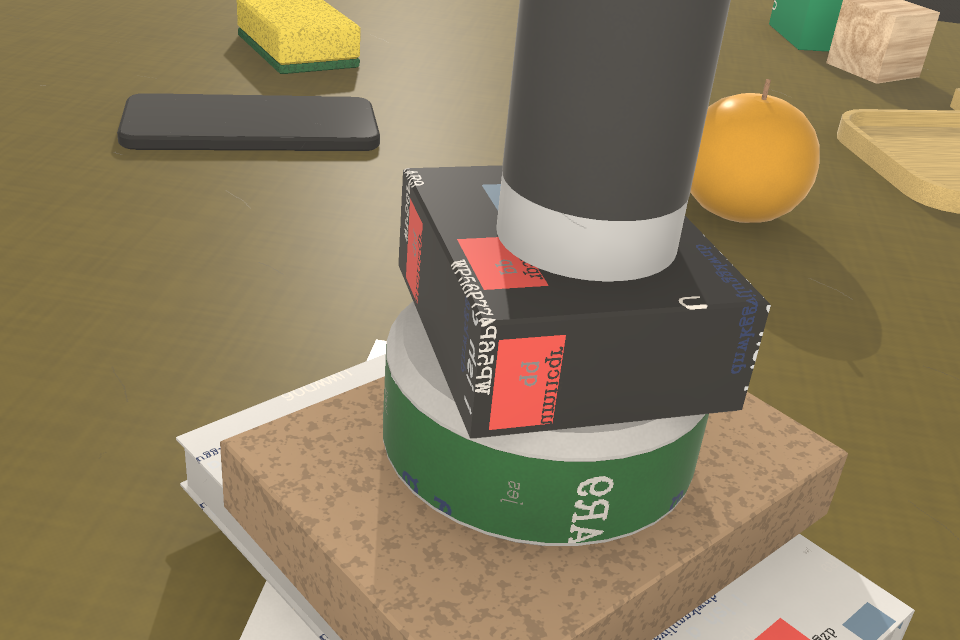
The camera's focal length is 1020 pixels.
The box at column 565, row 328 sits 8.5 inches from the camera.
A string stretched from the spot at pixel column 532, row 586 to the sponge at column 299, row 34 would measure 20.4 inches.
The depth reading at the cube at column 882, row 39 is 30.1 inches.
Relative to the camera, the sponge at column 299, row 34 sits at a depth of 26.4 inches.
